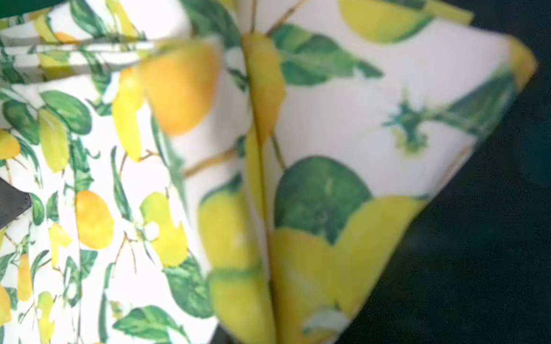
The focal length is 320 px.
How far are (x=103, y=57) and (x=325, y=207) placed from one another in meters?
0.087

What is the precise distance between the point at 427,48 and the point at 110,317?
0.148 m

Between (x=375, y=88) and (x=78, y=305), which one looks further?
(x=78, y=305)

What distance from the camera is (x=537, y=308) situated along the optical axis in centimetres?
7.1

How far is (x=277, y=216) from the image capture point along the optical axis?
3.04 inches

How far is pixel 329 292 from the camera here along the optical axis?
7.6 cm

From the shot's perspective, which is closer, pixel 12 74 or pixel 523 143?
pixel 523 143

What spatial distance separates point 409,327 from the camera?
0.277 feet

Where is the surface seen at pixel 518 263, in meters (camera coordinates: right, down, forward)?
(0.050, 0.017, 0.070)

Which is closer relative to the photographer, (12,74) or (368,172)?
(368,172)

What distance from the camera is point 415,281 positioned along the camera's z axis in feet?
0.267

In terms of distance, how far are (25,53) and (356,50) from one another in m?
0.123

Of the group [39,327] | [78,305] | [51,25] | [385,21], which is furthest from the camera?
[39,327]

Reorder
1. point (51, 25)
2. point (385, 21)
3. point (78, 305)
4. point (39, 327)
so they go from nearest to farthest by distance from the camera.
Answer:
point (385, 21) → point (51, 25) → point (78, 305) → point (39, 327)

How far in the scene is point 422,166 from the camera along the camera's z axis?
6.9 centimetres

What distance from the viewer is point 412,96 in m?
0.065

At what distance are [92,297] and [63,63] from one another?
97mm

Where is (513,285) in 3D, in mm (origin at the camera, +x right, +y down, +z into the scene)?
(50, 22, 72)

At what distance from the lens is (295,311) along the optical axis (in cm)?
7.5

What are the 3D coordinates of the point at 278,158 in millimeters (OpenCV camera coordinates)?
(1, -3, 75)

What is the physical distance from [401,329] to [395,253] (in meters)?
0.019

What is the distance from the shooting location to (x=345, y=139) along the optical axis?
7.0 cm
